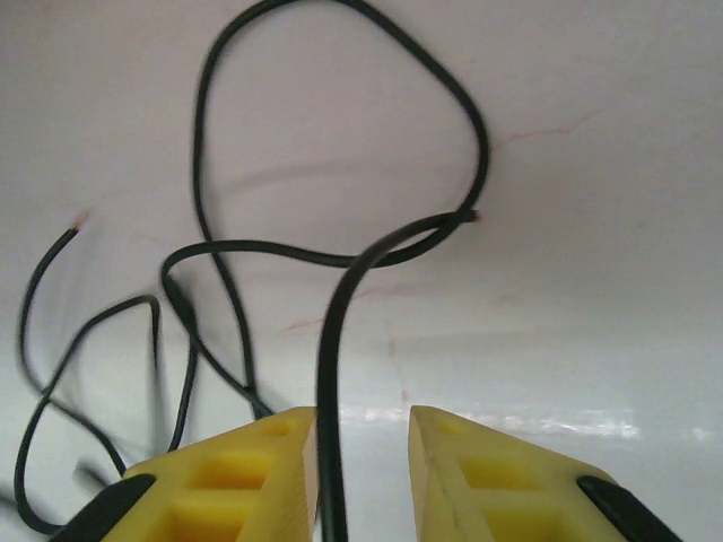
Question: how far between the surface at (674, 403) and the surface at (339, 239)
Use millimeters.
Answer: 100 mm

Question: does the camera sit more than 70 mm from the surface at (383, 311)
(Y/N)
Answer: Y

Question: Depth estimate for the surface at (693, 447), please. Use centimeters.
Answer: 11.3 cm

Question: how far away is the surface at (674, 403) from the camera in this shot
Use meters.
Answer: 0.113 m

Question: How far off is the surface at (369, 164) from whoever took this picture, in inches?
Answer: 5.1 in

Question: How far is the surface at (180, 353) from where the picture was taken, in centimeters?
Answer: 17.1 cm

